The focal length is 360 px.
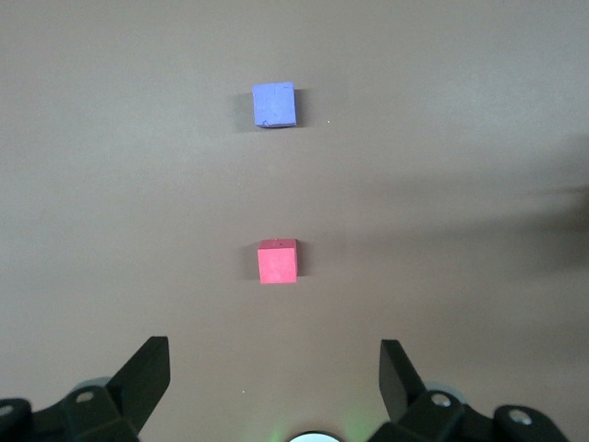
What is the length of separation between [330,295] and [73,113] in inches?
21.39

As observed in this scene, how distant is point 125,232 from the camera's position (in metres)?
0.639

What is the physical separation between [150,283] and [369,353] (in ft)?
1.413

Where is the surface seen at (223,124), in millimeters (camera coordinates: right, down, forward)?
(-118, -161, 598)

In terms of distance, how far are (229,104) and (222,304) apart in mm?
355

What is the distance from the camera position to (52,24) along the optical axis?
1.889 feet

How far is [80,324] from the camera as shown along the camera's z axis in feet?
2.221

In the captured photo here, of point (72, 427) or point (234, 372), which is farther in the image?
point (234, 372)

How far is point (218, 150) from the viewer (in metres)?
0.607

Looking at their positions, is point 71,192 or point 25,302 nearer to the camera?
point 71,192

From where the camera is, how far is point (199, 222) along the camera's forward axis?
63.2 centimetres

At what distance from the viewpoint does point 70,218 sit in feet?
2.090

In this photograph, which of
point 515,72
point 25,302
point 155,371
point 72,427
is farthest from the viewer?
point 25,302

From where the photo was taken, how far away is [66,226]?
0.640 metres

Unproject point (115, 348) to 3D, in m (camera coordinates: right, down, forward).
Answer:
(-0.345, 0.246, 0.685)

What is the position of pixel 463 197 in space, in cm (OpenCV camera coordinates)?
(29.1, -4.0, 61.1)

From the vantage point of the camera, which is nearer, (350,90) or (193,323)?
(350,90)

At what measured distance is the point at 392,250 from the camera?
0.632 meters

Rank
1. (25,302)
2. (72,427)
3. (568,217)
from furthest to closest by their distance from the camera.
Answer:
(25,302) > (568,217) > (72,427)

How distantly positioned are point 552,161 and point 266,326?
22.62 inches

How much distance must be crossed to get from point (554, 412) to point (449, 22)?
2.442 feet

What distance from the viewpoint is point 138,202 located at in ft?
2.061

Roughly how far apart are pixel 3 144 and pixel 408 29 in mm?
703
